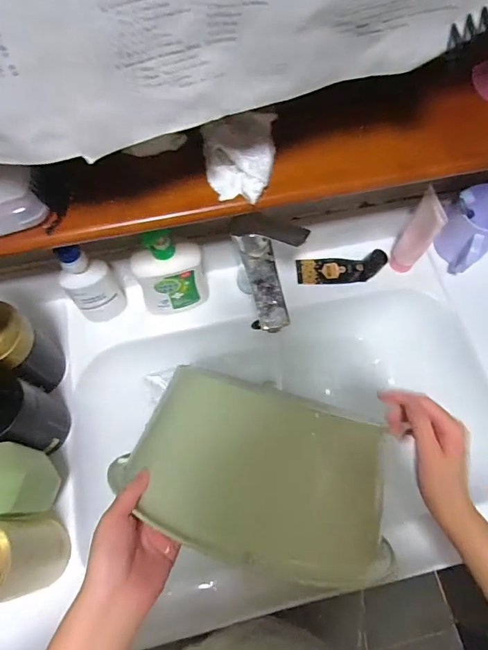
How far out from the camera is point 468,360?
0.65 metres

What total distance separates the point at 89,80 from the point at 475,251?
0.57m

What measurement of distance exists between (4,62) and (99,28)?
0.05m

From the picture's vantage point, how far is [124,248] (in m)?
0.68

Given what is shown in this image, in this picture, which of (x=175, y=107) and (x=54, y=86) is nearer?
(x=54, y=86)

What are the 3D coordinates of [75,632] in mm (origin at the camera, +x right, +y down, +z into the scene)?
(-117, 213, 291)

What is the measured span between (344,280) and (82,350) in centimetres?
42.9

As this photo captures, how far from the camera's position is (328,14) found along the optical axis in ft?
0.80

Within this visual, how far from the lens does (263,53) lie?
0.844 feet

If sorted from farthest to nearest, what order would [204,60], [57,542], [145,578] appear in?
[57,542] > [145,578] > [204,60]

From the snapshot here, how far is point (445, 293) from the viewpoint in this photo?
679 millimetres

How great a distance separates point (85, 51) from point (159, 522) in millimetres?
344

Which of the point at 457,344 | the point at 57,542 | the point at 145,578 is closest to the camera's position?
the point at 145,578

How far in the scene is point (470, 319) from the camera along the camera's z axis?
0.65 m

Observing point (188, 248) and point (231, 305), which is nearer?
point (188, 248)

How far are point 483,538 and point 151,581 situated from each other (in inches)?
11.32

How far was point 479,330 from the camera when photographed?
2.118ft

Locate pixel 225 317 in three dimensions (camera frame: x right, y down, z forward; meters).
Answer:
(-0.031, -0.014, 0.718)

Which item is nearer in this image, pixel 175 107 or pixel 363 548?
pixel 175 107

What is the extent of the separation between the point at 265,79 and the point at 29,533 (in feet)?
1.68

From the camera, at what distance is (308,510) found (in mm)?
374

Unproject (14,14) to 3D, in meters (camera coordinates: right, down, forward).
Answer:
(-0.108, -0.147, 0.198)

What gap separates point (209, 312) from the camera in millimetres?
714
